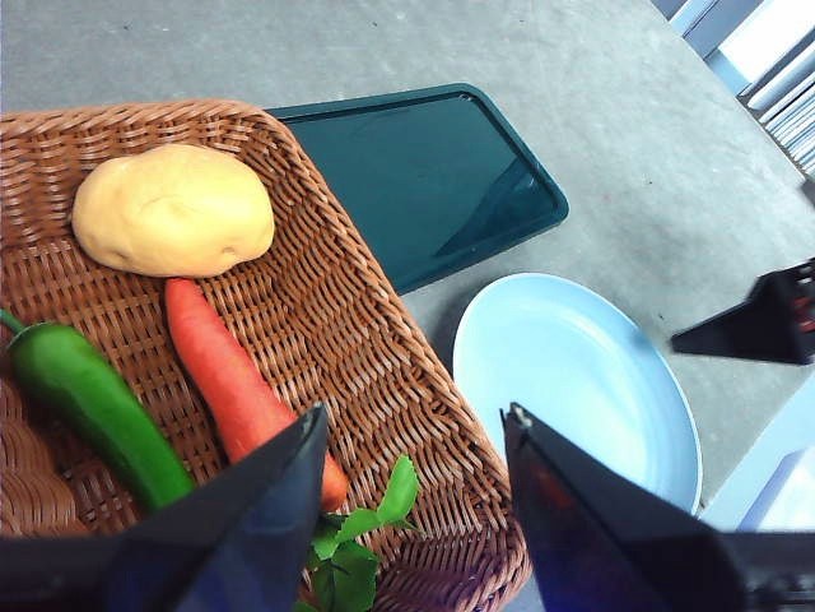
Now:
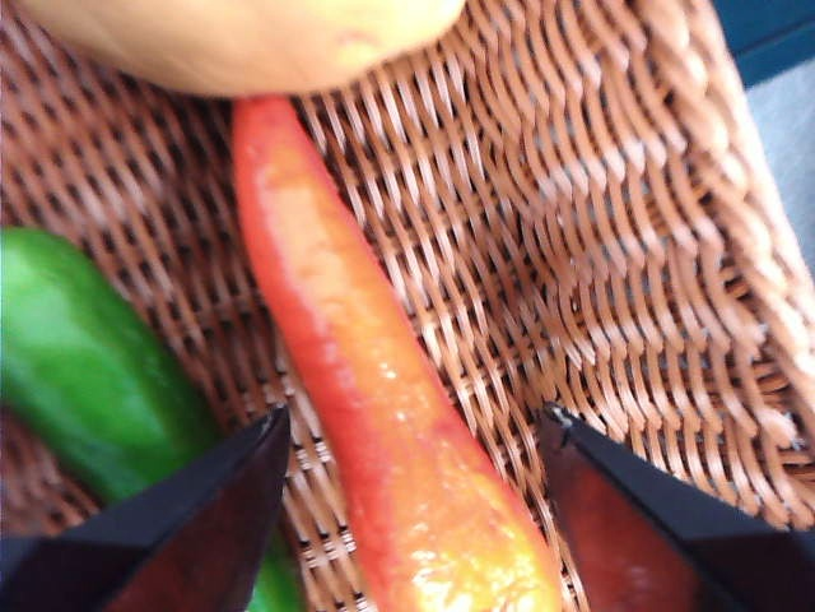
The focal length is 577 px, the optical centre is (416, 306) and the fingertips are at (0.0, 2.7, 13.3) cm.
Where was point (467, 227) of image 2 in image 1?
[282, 343]
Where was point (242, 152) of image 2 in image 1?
[173, 298]
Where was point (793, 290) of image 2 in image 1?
[415, 333]
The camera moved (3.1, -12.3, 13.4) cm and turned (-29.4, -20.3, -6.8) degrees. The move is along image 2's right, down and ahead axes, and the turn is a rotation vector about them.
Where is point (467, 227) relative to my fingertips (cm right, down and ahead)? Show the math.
In image 1: (282, 343)
Lens distortion: small
Corrected for the turn = (282, 343) rotated by (29.4, 20.3, 6.8) degrees = (506, 22)
Shift in y = 22 - 227 = -205 px
Pixels from centre = 22 - 306 = -284 px
Depth = (focal length * move down - pixels from centre * move ahead) / shift = (577 * (-12.3) - (-284) * 13.4) / (-205) = (-7097.1 - (-3805.6)) / (-205) = -3291.5 / (-205) = 16.1 cm
Right of the camera = (x - centre x) * depth / focal length = (467 - 416) * 16.1 / 577 = 1.4 cm
Down from the camera = (y - centre y) * depth / focal length = (227 - 306) * 16.1 / 577 = -2.2 cm
Offset = (right, down, depth) - fingertips = (1.4, -2.2, 16.1) - (0.0, 2.7, 13.3) = (1.4, -4.9, 2.8) cm
Is that point where the fingertips would close? no
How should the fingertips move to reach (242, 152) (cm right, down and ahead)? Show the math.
In image 1: (173, 298)
Lens distortion: small
Corrected for the turn = (173, 298) rotated by (29.4, 20.3, 6.8) degrees = (396, -37)
Shift in y = -37 - 152 = -189 px
Pixels from centre = -37 - 306 = -343 px
Depth = (focal length * move down - pixels from centre * move ahead) / shift = (577 * (-12.3) - (-343) * 13.4) / (-189) = (-7097.1 - (-4596.2)) / (-189) = -2500.9 / (-189) = 13.2 cm
Right of the camera = (x - centre x) * depth / focal length = (242 - 416) * 13.2 / 577 = -4.0 cm
Down from the camera = (y - centre y) * depth / focal length = (152 - 306) * 13.2 / 577 = -3.5 cm
Offset = (right, down, depth) - fingertips = (-4.0, -3.5, 13.2) - (0.0, 2.7, 13.3) = (-4.0, -6.2, -0.1) cm
Is that point where the fingertips would close? no
